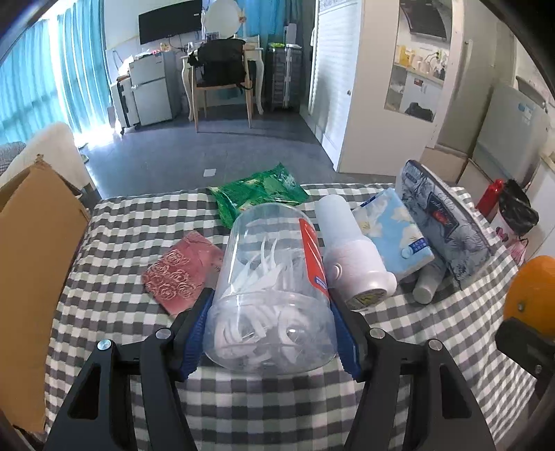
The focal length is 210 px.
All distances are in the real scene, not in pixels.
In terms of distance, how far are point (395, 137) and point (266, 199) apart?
1201 mm

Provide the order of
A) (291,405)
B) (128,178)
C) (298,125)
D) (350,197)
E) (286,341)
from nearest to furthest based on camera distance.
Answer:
(286,341)
(291,405)
(350,197)
(128,178)
(298,125)

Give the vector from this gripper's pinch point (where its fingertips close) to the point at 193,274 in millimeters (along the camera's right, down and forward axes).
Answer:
(-58, -7, 25)

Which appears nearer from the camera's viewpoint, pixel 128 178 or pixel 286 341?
pixel 286 341

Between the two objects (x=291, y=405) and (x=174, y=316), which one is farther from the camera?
(x=174, y=316)

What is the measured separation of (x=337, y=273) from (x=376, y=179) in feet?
4.105

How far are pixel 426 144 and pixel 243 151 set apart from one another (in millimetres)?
1229

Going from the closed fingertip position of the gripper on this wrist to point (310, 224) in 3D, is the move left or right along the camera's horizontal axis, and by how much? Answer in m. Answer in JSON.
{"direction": "right", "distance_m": 0.026}

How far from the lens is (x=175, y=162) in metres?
1.261

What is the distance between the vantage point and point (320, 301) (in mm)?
91

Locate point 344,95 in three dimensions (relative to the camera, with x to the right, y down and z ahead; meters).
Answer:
(0.401, -0.750, 0.899)

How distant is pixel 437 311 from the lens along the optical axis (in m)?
0.134

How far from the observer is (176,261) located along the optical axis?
163 millimetres

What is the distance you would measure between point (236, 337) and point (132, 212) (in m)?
0.194

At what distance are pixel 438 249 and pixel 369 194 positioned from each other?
111 millimetres

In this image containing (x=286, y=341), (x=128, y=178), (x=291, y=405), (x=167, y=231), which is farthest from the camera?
(x=128, y=178)

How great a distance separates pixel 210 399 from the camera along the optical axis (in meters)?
0.104

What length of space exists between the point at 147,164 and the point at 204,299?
153.8cm

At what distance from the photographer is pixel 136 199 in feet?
0.678

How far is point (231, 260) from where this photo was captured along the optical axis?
0.104 meters

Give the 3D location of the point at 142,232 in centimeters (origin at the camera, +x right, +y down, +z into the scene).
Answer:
(-12.7, -0.5, 18.8)

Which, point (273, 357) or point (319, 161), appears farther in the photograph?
point (319, 161)

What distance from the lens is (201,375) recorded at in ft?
0.376

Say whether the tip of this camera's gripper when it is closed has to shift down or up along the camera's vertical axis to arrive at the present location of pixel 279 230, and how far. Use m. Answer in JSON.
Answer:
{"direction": "up", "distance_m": 0.039}

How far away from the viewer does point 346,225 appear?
156 mm

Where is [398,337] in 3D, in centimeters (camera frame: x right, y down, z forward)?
(9.7, 7.5, 12.7)

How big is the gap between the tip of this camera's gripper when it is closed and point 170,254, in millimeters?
92
